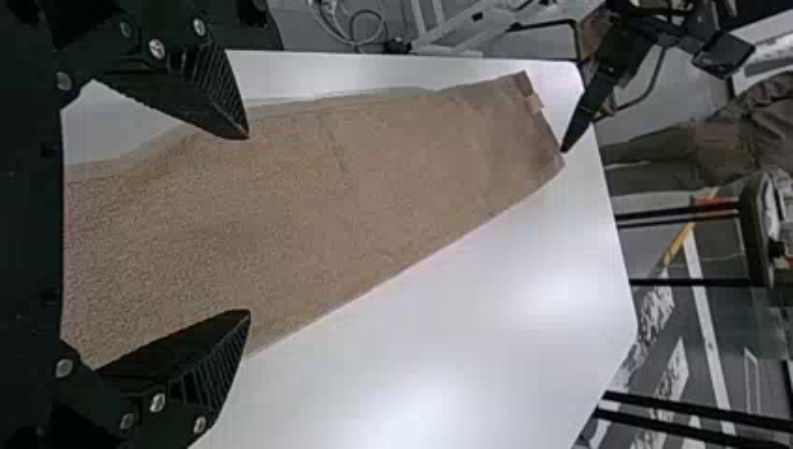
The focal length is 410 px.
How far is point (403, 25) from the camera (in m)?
1.69
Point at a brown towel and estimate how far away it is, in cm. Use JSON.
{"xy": [266, 225], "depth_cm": 31.1}
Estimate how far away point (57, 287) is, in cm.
9.6
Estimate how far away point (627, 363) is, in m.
2.96
